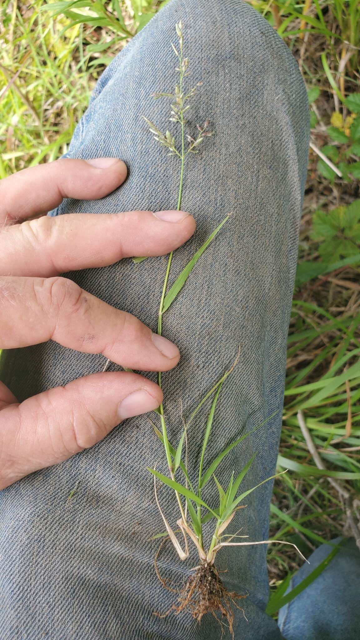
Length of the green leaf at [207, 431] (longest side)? 4.4 centimeters.
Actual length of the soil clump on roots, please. 3.8 centimeters.
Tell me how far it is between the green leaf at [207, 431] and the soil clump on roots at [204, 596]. 6.6 centimeters.
